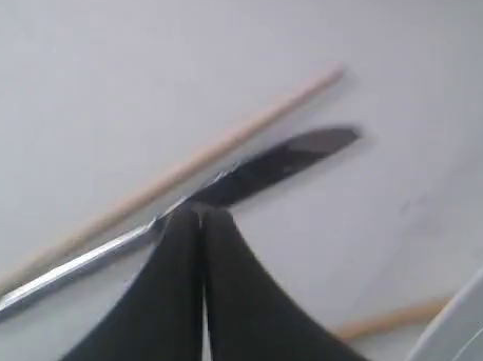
### Estimate depth: the steel knife at pixel (270, 171). Tell me briefly.
0.247 m or so.

### Looking at the gripper, is the wooden chopstick at pixel (149, 191) off to its left or its right? Tell me briefly.
Confirmed: left.

### How far sideways must you move the gripper to be aligned with the steel knife at pixel (270, 171)? Tell me briefly.
From here, 0.038 m right.

